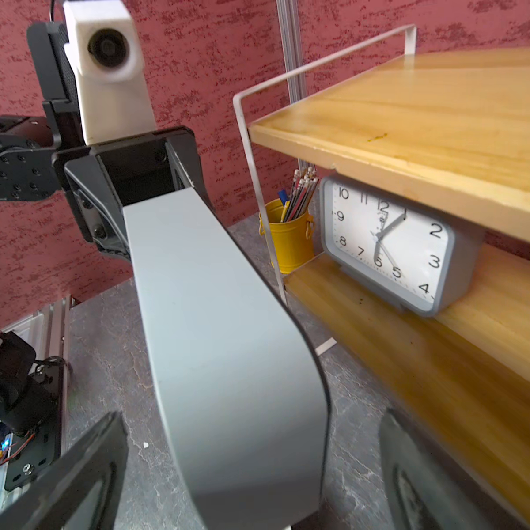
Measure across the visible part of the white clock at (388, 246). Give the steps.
Actual size ≈ 14.9 cm
Edges: (324, 223), (470, 277)
Size in the image = √((470 - 324)² + (277 - 223)²) = 156 px
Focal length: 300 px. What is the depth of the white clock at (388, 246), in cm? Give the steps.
Distance from the camera = focal length · actual size / size in the image = 300 · 14.9 / 156 = 28.7 cm
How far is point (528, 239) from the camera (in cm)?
10.5
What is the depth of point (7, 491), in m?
0.416
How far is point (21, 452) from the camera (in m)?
0.447
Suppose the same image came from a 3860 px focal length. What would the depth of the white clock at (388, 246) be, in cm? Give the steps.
Distance from the camera = focal length · actual size / size in the image = 3860 · 14.9 / 156 = 368.7 cm
